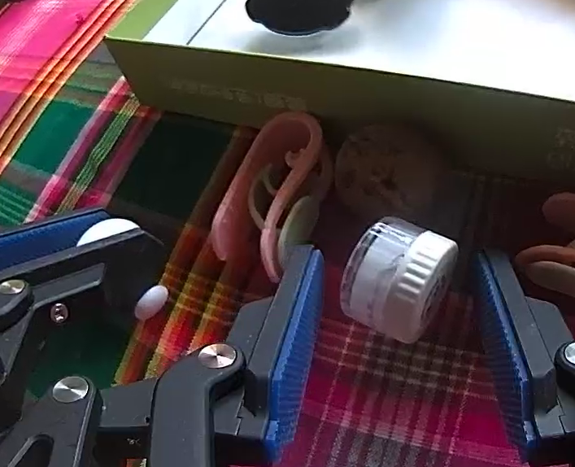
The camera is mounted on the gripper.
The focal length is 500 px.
**how far away is the surface at (x=58, y=185) from the camera in this shot
Give it in m. No need to be exact. Return JSON.**
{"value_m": 0.19}

**I want to know how far the surface at (x=356, y=278) is from the camera. Give it in m. No need to be exact. Return JSON.**
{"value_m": 0.11}

**Measure how far the surface at (x=504, y=67) and the surface at (x=356, y=278) are from each other. Give it in m. No need to be exact. Return JSON.**
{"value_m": 0.10}

**When you look at this photo, can you tell me which of the two, the surface at (x=504, y=67) or the surface at (x=19, y=269), is positioned farther away from the camera that took it? Return JSON.**
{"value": "surface at (x=504, y=67)"}

**How far would I have to move to get from the surface at (x=307, y=246) to the surface at (x=19, y=269) in a straight line, in m? No need to be exact. Return JSON.**
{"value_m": 0.07}

